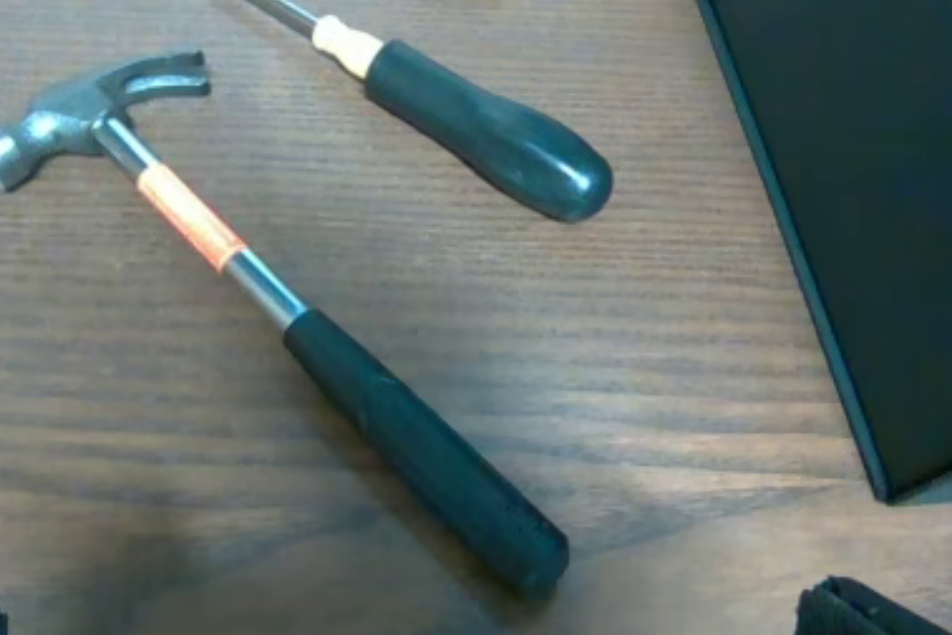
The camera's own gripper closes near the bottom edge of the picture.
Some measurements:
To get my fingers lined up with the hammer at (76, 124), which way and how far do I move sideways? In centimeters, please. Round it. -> Something like 9 centimeters left.
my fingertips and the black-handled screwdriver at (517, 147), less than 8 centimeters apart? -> No.
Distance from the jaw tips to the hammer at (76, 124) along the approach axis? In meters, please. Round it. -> I'd say 0.15 meters.
